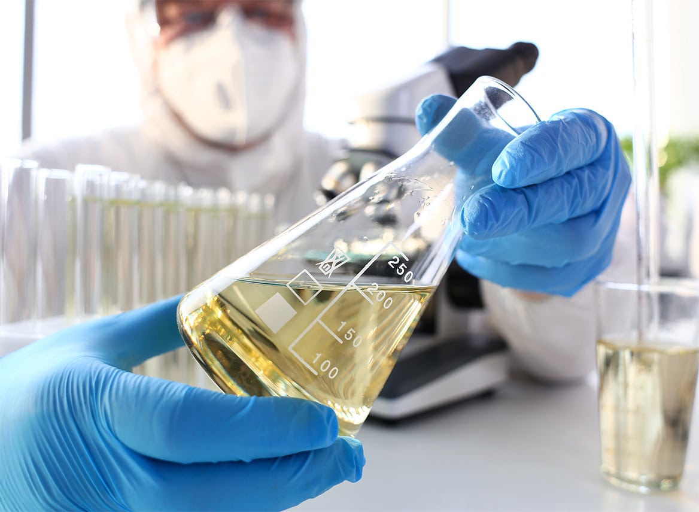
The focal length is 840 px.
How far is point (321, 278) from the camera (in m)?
0.337
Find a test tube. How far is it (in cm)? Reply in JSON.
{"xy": [176, 270], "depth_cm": 54.5}
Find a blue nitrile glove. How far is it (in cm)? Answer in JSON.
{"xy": [541, 201], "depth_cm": 38.8}
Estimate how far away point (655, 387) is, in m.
0.404
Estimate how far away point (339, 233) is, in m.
0.350
